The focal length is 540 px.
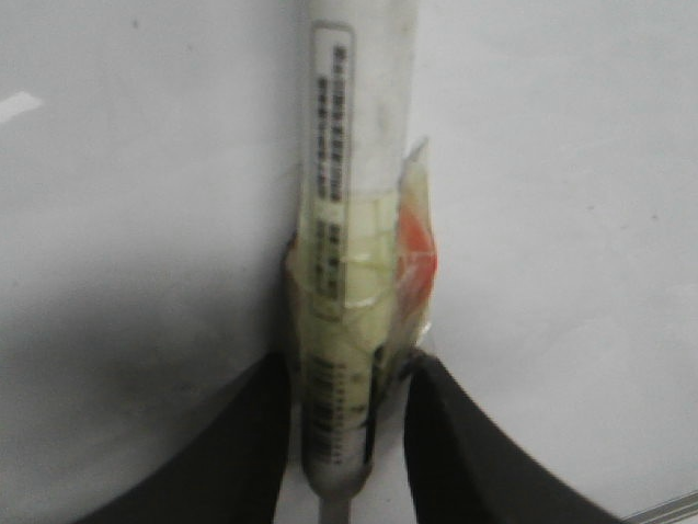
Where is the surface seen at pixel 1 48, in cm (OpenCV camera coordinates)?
(-5.2, -3.2, 8.0)

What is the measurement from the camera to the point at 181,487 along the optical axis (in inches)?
2.70

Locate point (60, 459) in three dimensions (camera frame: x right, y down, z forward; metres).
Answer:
(-0.062, 0.042, 0.119)

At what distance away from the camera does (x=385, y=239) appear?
0.264ft

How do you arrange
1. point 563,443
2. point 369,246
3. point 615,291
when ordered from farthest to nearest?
1. point 563,443
2. point 615,291
3. point 369,246

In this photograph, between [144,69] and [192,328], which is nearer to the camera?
[144,69]

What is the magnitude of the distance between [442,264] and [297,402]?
0.042m

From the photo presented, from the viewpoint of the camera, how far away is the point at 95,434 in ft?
0.385

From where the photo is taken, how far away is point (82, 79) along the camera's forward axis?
83 mm

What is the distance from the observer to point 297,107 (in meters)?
0.091

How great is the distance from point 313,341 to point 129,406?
0.167 feet

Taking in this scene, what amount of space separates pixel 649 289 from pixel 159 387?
11.0 centimetres

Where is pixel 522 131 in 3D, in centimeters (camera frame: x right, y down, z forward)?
(3.2, -2.4, 10.0)

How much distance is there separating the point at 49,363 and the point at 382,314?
6.8 cm

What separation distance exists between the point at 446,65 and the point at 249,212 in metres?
0.043

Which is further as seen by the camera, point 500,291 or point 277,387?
point 500,291

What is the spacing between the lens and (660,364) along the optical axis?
0.138m

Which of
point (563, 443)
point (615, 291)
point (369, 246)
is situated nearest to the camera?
point (369, 246)

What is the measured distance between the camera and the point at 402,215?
95mm

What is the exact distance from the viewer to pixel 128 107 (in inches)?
3.40

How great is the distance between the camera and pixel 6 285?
0.098 metres

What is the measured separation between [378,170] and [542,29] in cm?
4.3

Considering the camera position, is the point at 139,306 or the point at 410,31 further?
the point at 139,306
